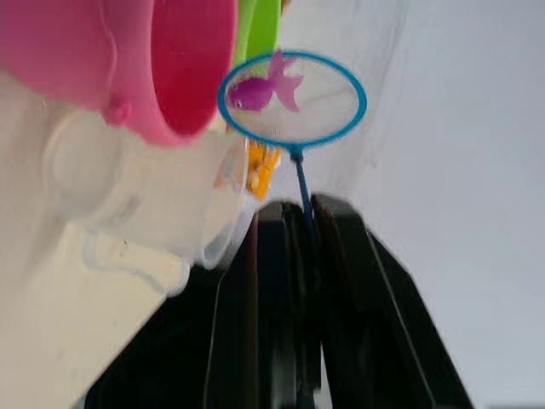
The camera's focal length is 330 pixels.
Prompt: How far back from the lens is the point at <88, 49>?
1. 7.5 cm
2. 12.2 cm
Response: 2.

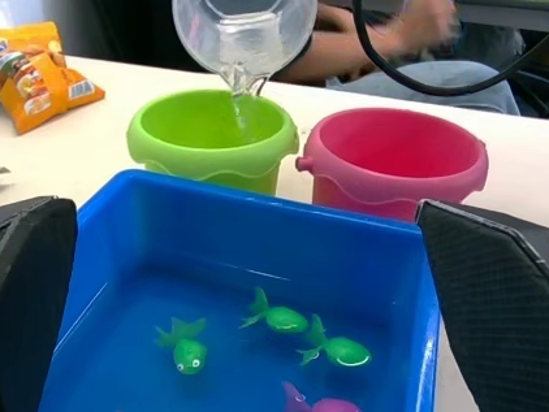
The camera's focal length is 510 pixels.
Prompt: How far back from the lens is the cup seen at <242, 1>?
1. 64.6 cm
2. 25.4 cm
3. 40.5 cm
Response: 3.

